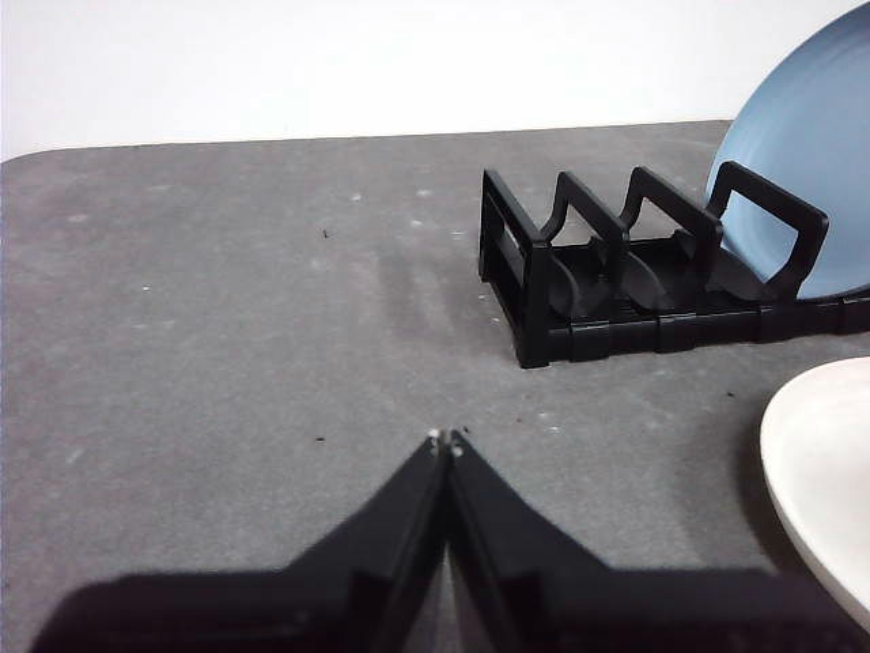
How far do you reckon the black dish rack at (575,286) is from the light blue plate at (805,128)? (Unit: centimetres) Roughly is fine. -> ~21 cm
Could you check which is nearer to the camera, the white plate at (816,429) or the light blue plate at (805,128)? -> the white plate
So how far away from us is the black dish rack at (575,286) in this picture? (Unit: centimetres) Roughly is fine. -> ~38 cm
